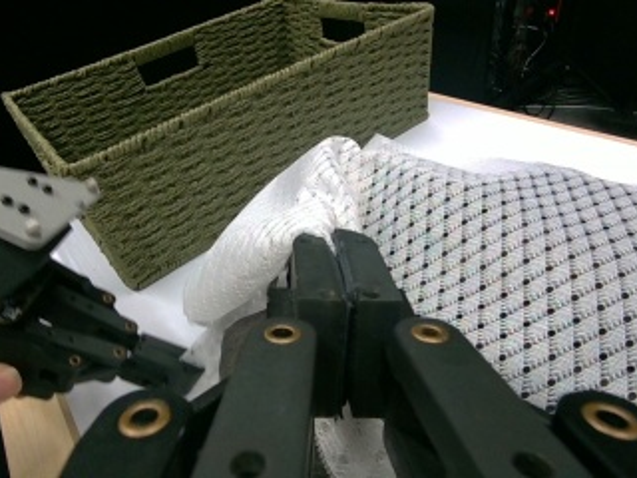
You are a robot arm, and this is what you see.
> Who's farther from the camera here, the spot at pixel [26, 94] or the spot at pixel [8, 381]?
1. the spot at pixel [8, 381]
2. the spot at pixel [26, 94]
2
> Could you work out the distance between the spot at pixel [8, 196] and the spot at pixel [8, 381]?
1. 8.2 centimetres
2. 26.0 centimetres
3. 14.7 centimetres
1
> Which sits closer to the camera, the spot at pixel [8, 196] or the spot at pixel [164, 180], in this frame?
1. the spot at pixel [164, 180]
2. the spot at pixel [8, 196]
2
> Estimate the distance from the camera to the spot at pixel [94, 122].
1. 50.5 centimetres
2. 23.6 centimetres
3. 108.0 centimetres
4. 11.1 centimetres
1
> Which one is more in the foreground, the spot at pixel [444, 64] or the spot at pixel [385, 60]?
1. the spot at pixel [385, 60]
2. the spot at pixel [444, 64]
1
